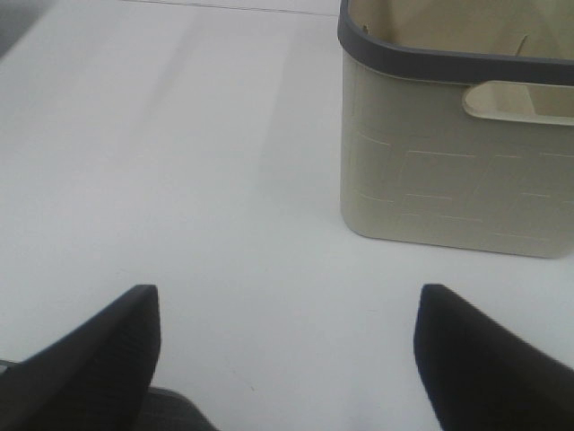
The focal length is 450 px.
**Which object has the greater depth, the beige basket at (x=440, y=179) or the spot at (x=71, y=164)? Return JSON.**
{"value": "spot at (x=71, y=164)"}

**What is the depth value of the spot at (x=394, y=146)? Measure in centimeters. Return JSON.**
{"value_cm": 32.2}

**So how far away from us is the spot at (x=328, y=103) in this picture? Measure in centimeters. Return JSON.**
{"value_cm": 55.9}

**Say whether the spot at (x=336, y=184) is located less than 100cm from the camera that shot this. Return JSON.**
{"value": true}

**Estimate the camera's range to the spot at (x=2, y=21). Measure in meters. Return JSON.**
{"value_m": 0.687}

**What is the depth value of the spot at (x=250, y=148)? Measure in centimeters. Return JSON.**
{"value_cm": 50.9}

